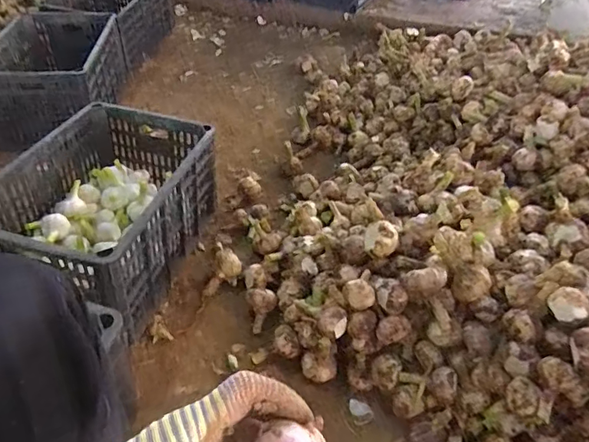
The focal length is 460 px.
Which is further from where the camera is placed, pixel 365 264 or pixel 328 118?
pixel 328 118

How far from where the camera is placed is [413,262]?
769mm

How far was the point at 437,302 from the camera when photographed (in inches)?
27.80

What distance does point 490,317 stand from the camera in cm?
71.6

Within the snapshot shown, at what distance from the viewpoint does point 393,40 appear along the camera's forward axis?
1598 millimetres

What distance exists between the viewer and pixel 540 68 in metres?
1.160

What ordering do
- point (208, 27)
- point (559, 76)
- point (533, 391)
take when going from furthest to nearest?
point (208, 27) → point (559, 76) → point (533, 391)

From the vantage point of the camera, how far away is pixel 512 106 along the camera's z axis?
1095mm

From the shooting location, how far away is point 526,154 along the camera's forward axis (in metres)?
0.984

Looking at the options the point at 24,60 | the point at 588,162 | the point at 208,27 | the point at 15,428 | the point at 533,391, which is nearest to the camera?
the point at 15,428

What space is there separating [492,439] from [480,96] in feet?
2.536

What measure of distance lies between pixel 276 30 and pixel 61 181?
1144mm

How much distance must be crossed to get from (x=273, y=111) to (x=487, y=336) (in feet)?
2.981

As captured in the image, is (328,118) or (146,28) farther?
(146,28)

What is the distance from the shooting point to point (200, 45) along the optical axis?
167.9 cm

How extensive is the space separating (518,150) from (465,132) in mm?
136

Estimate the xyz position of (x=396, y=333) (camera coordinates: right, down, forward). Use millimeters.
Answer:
(156, 172, 720)

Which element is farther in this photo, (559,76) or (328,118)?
(328,118)

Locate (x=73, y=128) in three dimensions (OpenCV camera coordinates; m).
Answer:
(-0.445, -0.186, 0.906)

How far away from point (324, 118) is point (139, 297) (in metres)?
0.734

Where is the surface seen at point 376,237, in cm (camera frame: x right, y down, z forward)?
(13.3, 2.7, 76.6)

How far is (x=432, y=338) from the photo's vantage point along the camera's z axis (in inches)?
27.96

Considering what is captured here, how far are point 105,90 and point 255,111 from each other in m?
0.430
